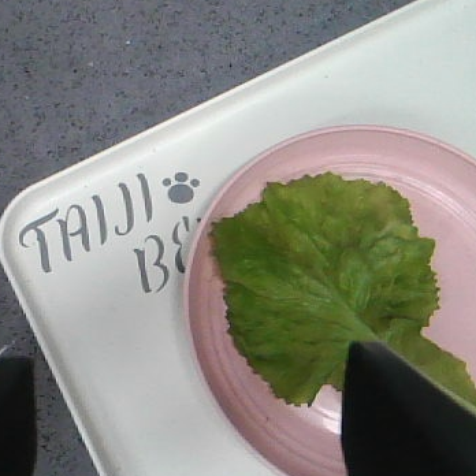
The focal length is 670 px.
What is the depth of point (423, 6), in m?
0.42
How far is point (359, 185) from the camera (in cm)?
38.2
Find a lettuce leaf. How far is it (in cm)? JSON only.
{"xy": [324, 260], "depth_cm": 36.2}
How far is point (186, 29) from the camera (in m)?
0.43
